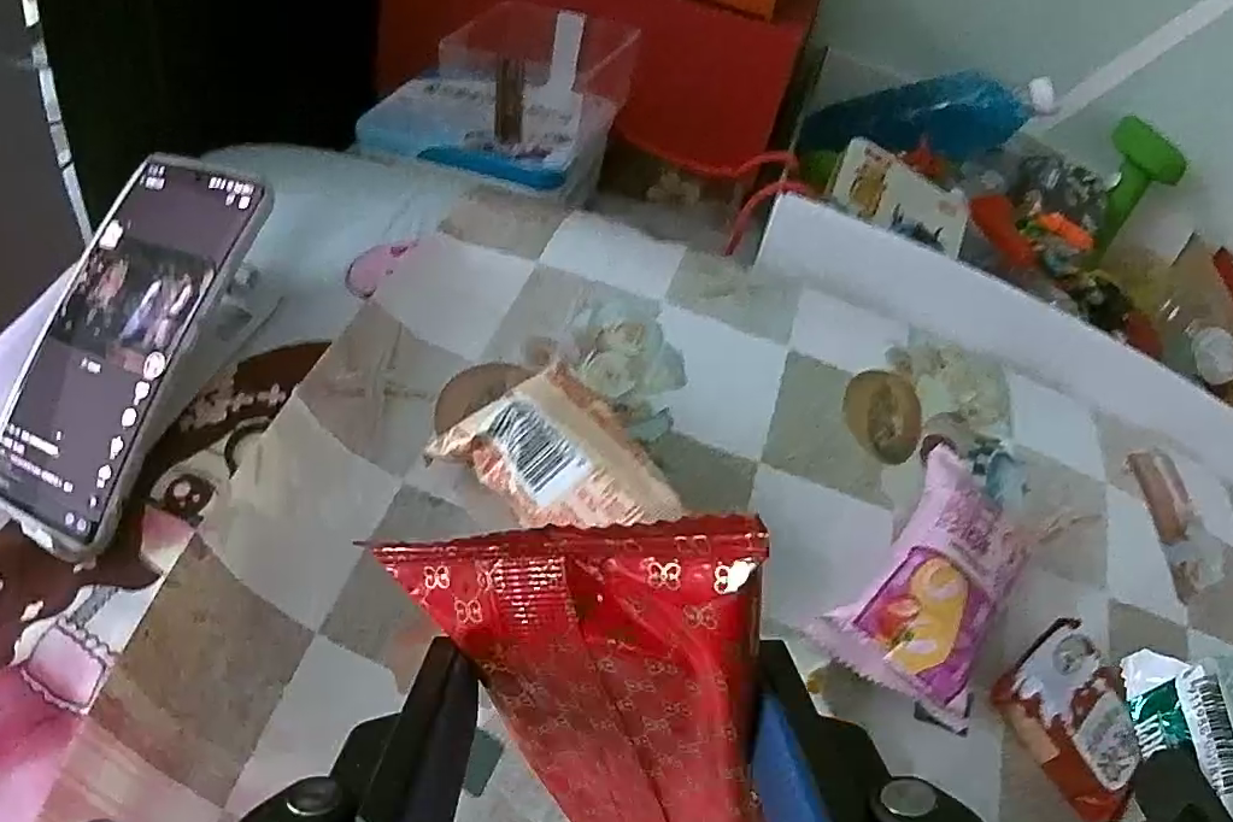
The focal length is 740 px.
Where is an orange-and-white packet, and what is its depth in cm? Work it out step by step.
Pixel: (556, 448)
Edges: (515, 512), (619, 424)
Span in the image = sqrt((619 - 515)^2 + (512 - 424)^2) = 136 px
Actual span: about 4.5 cm
Distance = focal length * actual span / span in the image = 740 * 4.5 / 136 = 24.5 cm
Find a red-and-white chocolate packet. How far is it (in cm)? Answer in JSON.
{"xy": [1074, 712], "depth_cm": 22.2}
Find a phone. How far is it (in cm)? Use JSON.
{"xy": [122, 353], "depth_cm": 23.6}
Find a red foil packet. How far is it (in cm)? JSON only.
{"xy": [605, 676], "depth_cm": 10.7}
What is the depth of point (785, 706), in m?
0.094
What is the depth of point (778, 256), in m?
0.387
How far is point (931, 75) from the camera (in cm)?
53.8
